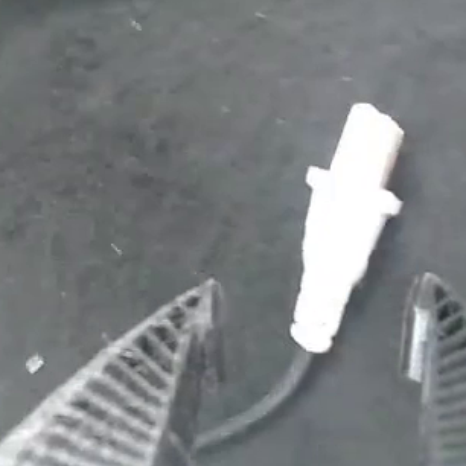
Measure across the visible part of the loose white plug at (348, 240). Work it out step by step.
Actual size ≈ 5.1 cm
Opposite edges: (340, 323), (362, 103)
Size in the image = √((362 - 340)² + (323 - 103)²) = 221 px
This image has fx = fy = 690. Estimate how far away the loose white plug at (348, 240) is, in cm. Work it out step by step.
Distance = focal length · actual size / size in the image = 690 · 5.1 / 221 = 15.9 cm
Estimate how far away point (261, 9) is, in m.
0.171
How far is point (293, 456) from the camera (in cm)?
15.9
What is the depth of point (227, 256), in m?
0.166
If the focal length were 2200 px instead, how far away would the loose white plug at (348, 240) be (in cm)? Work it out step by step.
Distance = focal length · actual size / size in the image = 2200 · 5.1 / 221 = 50.8 cm
